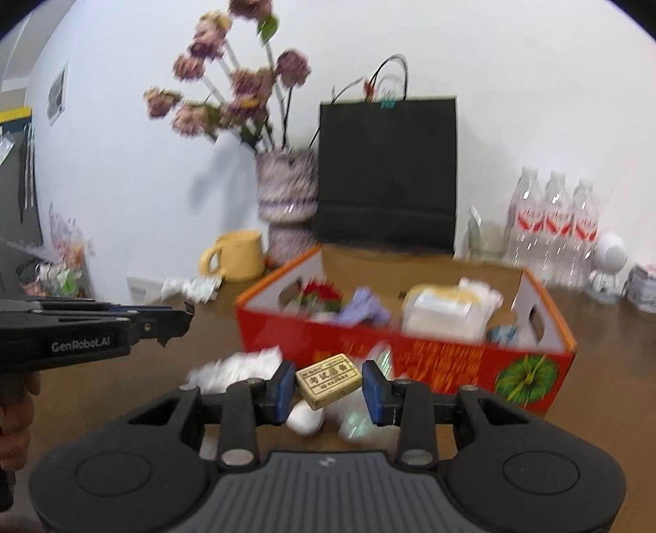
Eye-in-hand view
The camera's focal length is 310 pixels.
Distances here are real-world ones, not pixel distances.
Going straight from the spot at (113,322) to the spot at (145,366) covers 0.256 m.
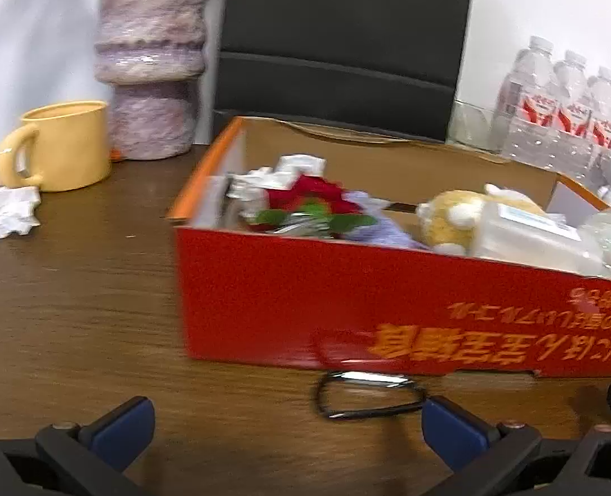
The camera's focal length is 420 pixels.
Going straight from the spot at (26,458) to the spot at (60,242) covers 0.245 m.
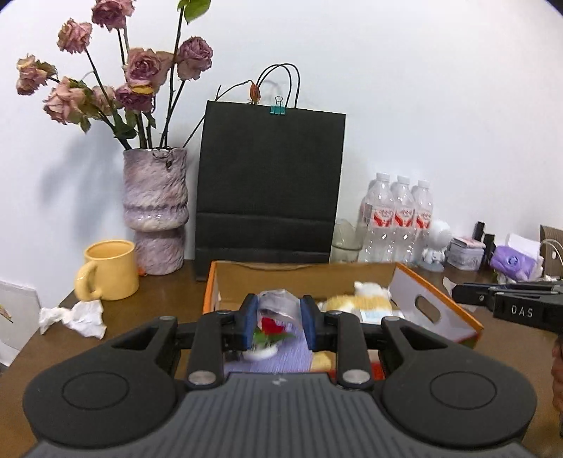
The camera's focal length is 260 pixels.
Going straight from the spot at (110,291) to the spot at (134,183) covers 0.190 m.
